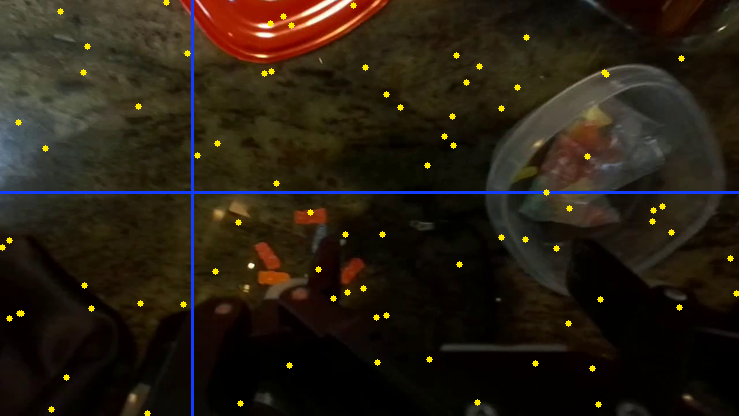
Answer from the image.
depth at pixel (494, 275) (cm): 43.7
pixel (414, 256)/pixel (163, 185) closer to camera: pixel (163, 185)
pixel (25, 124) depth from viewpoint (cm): 32.2
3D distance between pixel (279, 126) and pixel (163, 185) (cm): 11.1
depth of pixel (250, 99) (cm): 33.1
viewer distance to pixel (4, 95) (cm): 31.1
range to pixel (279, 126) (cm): 34.3
